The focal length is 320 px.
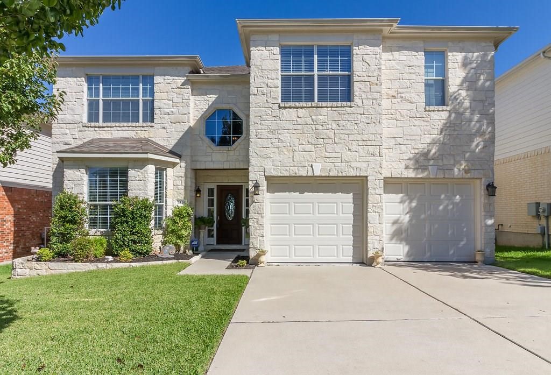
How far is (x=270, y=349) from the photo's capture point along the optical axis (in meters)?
3.51

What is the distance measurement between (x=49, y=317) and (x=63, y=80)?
852 cm

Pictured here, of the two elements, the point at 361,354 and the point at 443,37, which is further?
the point at 443,37

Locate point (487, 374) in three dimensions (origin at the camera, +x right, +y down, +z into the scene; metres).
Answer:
(1.97, 1.74, 2.97)

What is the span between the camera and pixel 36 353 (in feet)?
11.2

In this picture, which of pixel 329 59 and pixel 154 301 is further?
pixel 329 59

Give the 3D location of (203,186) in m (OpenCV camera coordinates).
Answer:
(-2.54, -0.02, 11.18)

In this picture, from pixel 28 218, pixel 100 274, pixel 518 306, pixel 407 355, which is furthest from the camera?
pixel 28 218

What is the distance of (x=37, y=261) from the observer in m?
8.40

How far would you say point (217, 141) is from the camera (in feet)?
34.4

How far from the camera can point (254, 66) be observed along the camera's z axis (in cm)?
849

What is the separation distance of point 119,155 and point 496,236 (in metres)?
14.7

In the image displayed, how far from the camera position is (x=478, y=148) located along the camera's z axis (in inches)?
338

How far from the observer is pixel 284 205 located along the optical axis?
8.66m

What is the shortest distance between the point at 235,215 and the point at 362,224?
4.65 metres

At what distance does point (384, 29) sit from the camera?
27.3 feet

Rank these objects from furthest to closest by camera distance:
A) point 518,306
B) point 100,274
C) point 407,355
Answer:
1. point 100,274
2. point 518,306
3. point 407,355

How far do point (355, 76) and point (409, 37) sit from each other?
1.99 m

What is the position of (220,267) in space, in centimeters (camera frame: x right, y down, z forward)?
(-140, 204, 812)

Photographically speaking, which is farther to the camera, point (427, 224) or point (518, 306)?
point (427, 224)

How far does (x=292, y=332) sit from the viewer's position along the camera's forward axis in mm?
3984

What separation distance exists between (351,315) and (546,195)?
1069 cm

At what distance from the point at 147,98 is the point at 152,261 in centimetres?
519
